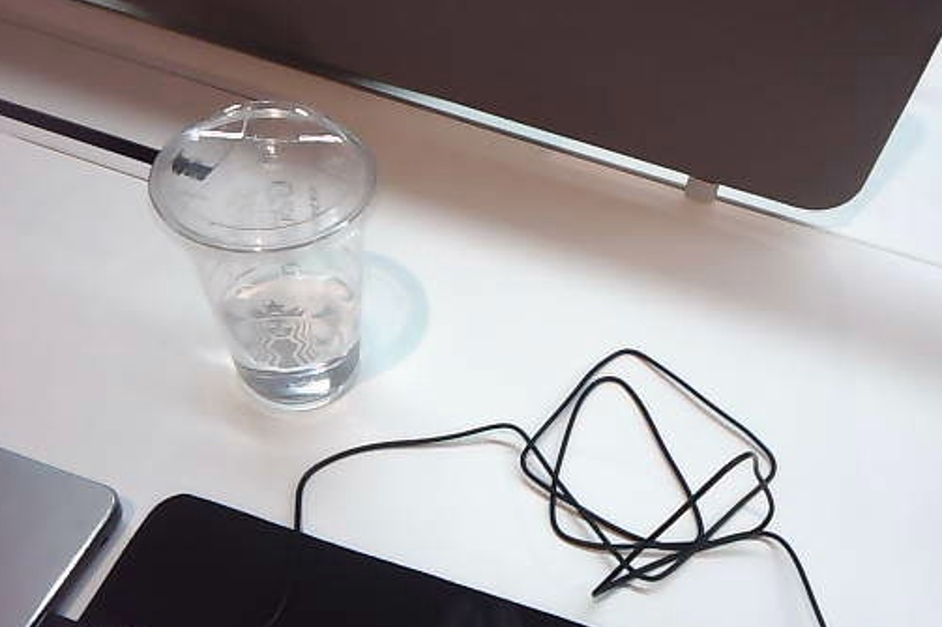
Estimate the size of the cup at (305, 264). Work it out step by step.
Physical span: about 15.3 cm
Edges: (227, 109), (357, 367)
Apparent span = sqrt((357 - 227)^2 + (367 - 109)^2) = 289 px
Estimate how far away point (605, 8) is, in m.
0.525
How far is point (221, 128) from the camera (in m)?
0.391
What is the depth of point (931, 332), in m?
0.573
